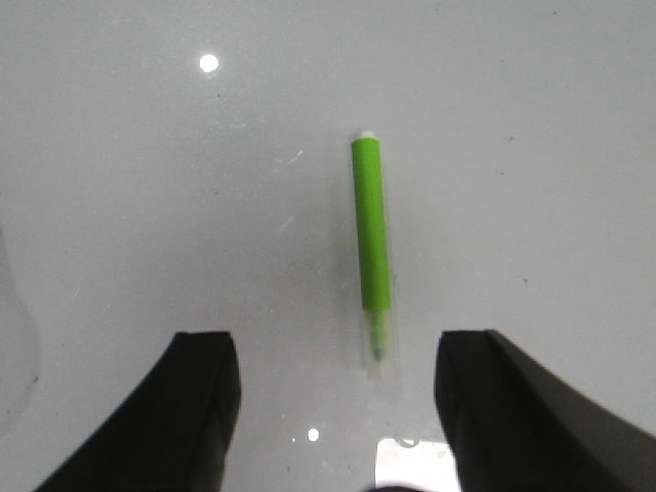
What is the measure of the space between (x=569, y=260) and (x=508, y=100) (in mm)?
99

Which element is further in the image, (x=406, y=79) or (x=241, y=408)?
(x=406, y=79)

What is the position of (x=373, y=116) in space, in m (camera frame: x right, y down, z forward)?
(0.029, -0.070, 0.300)

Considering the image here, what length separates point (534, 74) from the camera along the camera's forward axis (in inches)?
11.90

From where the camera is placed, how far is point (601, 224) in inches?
11.18

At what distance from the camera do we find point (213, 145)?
299 millimetres

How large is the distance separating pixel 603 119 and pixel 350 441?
0.231 metres

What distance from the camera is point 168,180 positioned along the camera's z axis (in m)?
0.296

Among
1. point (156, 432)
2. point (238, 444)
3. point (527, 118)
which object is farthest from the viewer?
point (527, 118)

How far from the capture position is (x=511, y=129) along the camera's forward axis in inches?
11.65

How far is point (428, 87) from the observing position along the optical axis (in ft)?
0.994

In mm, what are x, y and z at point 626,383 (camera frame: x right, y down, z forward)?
(159, 79, 268)

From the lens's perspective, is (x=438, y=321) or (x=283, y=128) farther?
(x=283, y=128)

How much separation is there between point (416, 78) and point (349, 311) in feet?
0.474

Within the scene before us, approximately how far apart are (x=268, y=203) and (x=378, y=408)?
12.8 cm

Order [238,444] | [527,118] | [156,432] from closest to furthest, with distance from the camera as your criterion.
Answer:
[156,432]
[238,444]
[527,118]

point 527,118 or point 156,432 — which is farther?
point 527,118

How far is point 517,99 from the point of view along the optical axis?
29.9 cm

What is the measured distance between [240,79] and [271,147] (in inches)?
1.86

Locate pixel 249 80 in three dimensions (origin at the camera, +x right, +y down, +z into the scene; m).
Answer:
(-0.046, -0.093, 0.307)

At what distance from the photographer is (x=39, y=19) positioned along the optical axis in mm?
318

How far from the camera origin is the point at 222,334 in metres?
0.111

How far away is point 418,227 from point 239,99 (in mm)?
131
